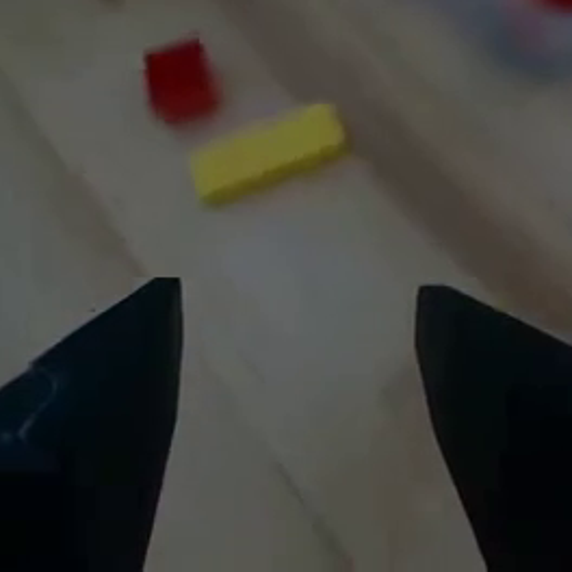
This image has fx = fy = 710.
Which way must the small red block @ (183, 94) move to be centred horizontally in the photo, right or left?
Right.
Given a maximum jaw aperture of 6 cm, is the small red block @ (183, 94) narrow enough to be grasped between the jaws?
Yes.
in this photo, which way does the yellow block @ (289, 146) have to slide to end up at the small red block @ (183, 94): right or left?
Left.
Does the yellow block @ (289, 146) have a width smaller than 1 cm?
No.
